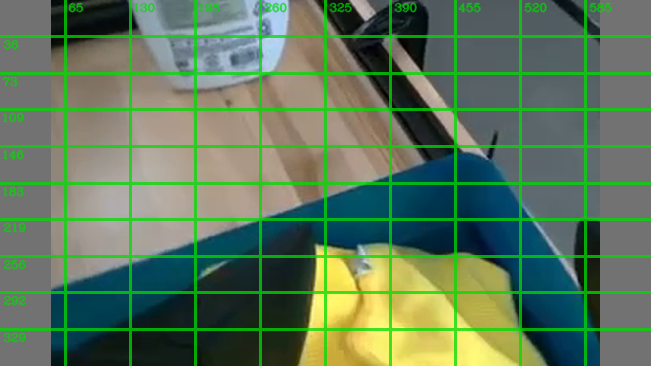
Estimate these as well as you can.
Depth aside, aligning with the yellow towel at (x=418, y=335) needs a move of 0.4 cm to the left and 9.3 cm down.
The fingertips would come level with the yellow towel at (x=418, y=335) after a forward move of 8.2 cm.
